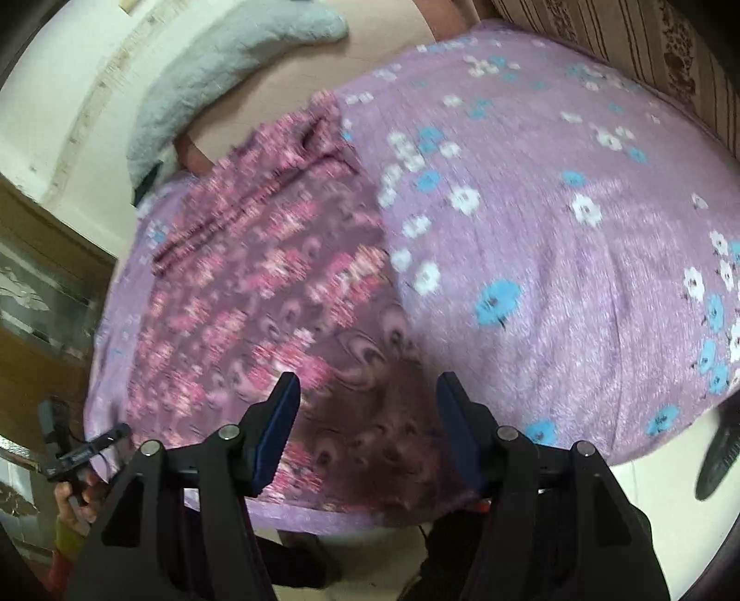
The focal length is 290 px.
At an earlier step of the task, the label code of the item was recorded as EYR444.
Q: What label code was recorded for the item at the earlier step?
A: The recorded label code was EYR444.
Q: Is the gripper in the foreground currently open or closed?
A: The gripper is open.
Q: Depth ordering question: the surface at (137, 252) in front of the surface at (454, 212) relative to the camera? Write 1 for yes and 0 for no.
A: 0
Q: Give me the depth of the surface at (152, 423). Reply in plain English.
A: Somewhere near 0.249 meters.
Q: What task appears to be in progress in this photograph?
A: Folding a floral cloth
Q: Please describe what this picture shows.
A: A dark maroon cloth with pink flowers lies partly gathered at its far end on a lavender floral bed covering, with two dark gripper jaws in the foreground and a hand holding another device at the left.
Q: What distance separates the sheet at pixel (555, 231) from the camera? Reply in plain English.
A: Maybe 0.147 meters.
